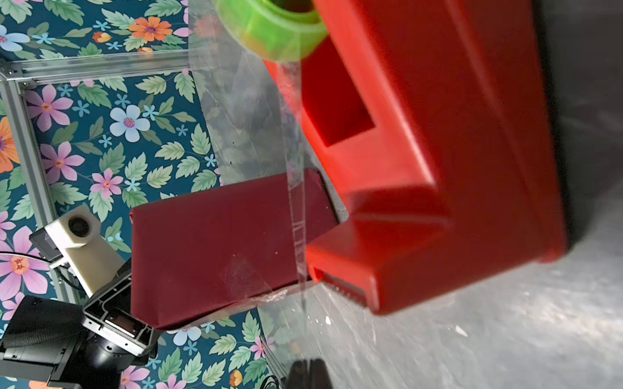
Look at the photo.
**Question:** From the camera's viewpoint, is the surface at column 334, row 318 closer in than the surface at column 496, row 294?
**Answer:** nope

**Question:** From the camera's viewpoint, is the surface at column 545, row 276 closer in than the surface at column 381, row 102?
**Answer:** nope

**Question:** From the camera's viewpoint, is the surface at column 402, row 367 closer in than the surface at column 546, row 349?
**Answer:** nope

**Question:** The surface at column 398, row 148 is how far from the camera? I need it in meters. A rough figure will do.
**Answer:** 0.07 meters

